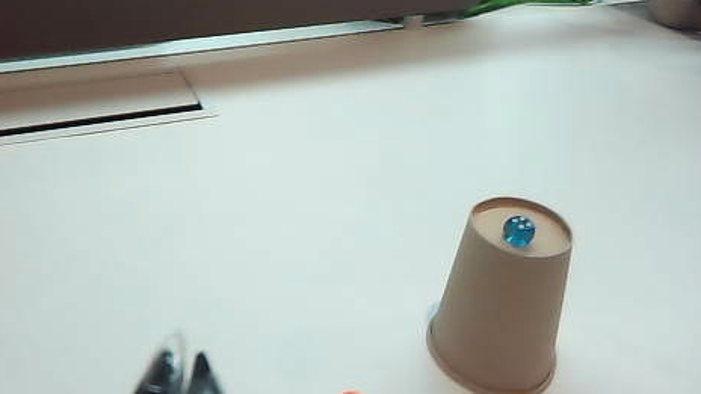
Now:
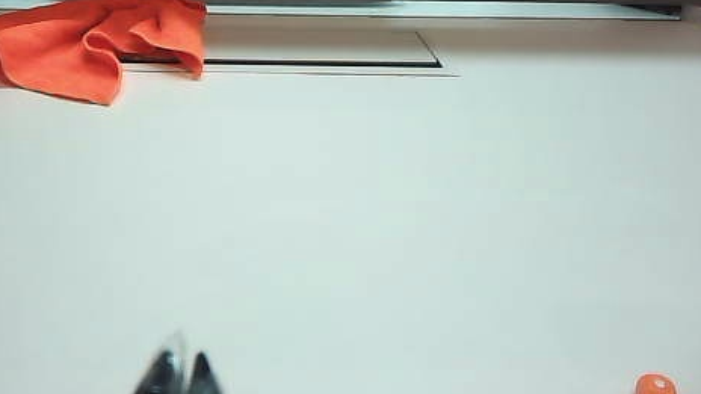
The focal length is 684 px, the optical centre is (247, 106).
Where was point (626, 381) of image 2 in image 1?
out of view
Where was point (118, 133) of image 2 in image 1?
out of view
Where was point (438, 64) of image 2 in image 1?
[199, 105]
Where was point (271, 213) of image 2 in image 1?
[37, 302]
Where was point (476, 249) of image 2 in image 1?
[220, 299]
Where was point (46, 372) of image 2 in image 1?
out of view
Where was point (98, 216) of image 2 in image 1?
out of view
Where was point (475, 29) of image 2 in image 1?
[233, 61]
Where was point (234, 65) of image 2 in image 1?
[3, 136]
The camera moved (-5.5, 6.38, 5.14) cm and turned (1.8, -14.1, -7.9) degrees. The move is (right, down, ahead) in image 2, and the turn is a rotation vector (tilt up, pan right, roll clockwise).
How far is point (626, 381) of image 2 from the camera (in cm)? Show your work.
Match in image 1: out of view, so can't triangulate
Estimated depth ≈ 30.2 cm
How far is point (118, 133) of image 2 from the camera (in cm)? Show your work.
Match in image 1: out of view, so can't triangulate
Estimated depth ≈ 48.7 cm
